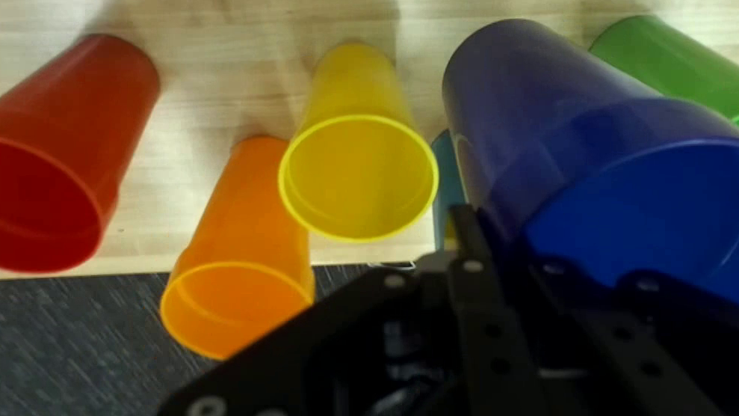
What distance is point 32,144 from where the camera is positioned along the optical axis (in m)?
0.268

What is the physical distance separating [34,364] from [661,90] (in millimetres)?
2475

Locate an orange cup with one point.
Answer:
[242, 265]

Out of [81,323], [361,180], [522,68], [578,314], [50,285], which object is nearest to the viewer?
[578,314]

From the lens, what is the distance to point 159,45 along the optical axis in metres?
0.376

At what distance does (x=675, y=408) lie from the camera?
0.251 ft

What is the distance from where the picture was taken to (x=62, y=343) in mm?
2119

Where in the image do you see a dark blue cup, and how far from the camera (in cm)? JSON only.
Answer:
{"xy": [541, 90], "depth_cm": 17.0}

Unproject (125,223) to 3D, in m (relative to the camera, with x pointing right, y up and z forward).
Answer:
(-0.209, -0.013, 0.477)

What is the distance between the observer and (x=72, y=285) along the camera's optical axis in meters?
1.928

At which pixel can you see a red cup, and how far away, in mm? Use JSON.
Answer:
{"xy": [48, 153], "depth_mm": 270}

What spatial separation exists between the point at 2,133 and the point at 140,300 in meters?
1.868

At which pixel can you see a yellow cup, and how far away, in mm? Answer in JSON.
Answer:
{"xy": [354, 169], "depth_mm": 358}

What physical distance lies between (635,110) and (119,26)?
34.1 cm

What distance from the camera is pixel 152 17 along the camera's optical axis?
36.4cm

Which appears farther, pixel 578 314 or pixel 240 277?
pixel 240 277

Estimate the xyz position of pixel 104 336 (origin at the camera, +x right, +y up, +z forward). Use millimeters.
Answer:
(-989, -477, 2102)

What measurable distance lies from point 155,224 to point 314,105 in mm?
243

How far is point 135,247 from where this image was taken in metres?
0.495

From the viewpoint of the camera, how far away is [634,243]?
7.60 inches

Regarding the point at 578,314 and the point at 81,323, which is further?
the point at 81,323
